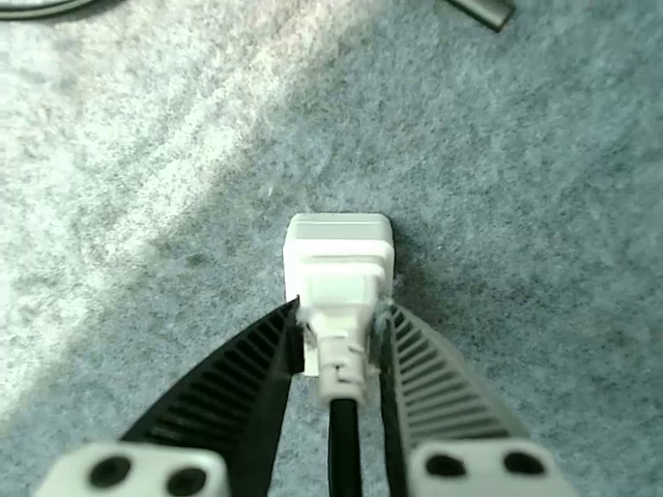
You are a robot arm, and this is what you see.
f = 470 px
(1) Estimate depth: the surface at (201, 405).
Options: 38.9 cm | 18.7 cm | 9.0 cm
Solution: 9.0 cm
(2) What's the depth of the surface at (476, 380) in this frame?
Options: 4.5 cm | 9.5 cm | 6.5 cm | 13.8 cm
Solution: 9.5 cm
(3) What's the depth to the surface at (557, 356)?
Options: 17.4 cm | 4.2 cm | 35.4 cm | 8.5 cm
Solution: 17.4 cm
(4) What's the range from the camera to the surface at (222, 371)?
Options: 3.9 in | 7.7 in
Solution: 3.9 in
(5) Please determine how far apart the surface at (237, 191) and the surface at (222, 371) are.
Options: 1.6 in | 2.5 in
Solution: 2.5 in
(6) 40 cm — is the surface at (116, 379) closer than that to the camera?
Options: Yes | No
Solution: Yes
